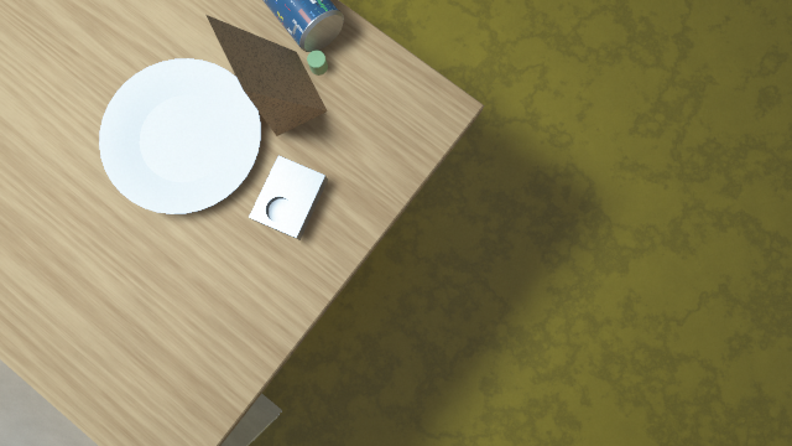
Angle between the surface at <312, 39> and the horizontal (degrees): 89
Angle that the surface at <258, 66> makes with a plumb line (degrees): 27
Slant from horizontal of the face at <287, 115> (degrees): 90
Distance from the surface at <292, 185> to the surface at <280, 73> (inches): 6
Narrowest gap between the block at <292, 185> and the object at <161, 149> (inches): 1
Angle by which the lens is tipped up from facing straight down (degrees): 9
